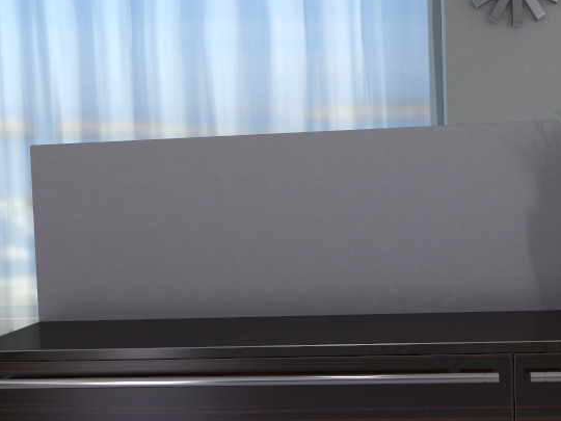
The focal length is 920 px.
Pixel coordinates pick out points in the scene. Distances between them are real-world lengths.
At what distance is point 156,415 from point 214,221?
0.60m

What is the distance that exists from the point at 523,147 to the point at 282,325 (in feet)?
2.33

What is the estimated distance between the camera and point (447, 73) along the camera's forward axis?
505cm

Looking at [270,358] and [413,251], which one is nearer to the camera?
[270,358]

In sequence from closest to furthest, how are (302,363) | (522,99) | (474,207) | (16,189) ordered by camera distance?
(302,363) → (474,207) → (522,99) → (16,189)

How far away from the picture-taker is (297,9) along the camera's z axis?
516 centimetres

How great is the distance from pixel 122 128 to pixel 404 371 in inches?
149

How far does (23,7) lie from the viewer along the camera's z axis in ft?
17.4

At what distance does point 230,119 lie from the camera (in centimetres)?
521

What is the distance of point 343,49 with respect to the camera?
16.9ft

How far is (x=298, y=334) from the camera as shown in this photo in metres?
1.93

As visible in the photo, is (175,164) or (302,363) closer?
(302,363)

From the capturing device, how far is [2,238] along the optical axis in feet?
17.7

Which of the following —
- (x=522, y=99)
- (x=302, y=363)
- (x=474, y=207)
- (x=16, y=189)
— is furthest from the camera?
(x=16, y=189)

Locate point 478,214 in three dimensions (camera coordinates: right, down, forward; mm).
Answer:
(470, 11, 2211)

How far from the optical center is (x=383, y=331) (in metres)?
1.94

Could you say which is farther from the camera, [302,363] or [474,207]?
[474,207]

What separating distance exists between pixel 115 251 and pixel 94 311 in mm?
163

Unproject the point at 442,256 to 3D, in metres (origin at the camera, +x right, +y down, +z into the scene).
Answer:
(0.39, 0.11, 2.22)

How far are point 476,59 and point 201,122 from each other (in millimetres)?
1549

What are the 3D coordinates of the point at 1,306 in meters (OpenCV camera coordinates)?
(-1.66, 0.57, 5.39)

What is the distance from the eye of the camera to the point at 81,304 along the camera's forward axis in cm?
230

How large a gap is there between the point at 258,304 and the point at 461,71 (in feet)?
10.2
